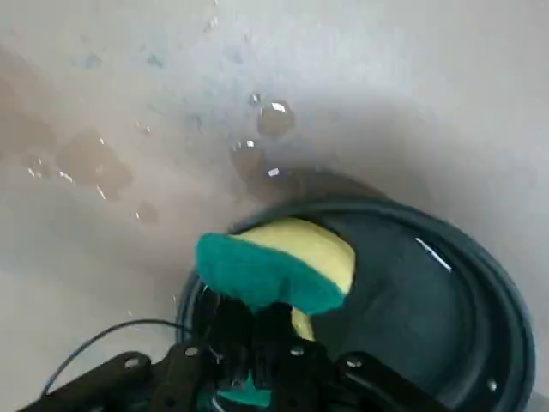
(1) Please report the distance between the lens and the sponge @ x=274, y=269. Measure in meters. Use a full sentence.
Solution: The sponge @ x=274, y=269 has a depth from the camera of 0.136 m.
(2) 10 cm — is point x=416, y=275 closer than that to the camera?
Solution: No.
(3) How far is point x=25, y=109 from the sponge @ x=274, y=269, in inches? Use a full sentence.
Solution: distance from point x=25, y=109 to the sponge @ x=274, y=269 is roughly 6.1 in
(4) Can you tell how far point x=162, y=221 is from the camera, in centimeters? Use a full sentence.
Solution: The estimated depth of point x=162, y=221 from the camera is 17.9 cm.
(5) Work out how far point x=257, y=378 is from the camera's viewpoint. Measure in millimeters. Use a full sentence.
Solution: The z-distance from the camera to point x=257, y=378 is 112 mm.
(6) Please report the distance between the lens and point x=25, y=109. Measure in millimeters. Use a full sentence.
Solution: The depth of point x=25, y=109 is 172 mm.
